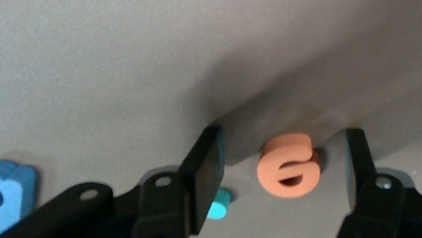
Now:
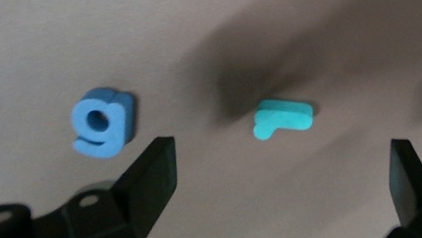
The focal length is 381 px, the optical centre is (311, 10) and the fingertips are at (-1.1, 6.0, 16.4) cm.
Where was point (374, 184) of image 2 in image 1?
out of view
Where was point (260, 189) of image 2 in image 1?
out of view
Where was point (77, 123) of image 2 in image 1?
out of view
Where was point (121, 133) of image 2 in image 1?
[16, 211]
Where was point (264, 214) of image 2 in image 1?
out of view
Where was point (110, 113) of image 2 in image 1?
[4, 191]
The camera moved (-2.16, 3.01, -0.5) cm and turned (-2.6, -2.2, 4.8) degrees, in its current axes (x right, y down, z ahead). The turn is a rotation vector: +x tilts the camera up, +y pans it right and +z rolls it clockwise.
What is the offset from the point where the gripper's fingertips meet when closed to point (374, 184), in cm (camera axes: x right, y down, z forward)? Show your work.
In image 1: out of view, so can't triangulate
Estimated depth ≈ 19.2 cm
Right of the camera = (x - centre x) × depth / focal length = (374 - 311) × 19.2 / 381 = 3.2 cm
Down from the camera = (y - centre y) × depth / focal length = (184 - 10) × 19.2 / 381 = 8.8 cm
From the fingertips = (right, down, depth) - fingertips = (3.2, 8.8, 19.2) - (-1.1, 6.0, 16.4) = (4.3, 2.8, 2.8) cm
Between the fingers? no
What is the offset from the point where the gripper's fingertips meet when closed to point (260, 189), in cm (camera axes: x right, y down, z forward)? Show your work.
In image 1: out of view, so can't triangulate
Estimated depth ≈ 19.3 cm
Right of the camera = (x - centre x) × depth / focal length = (260 - 311) × 19.3 / 381 = -2.6 cm
Down from the camera = (y - centre y) × depth / focal length = (189 - 10) × 19.3 / 381 = 9.1 cm
From the fingertips = (right, down, depth) - fingertips = (-2.6, 9.1, 19.3) - (-1.1, 6.0, 16.4) = (-1.5, 3.1, 2.9) cm
Between the fingers? no
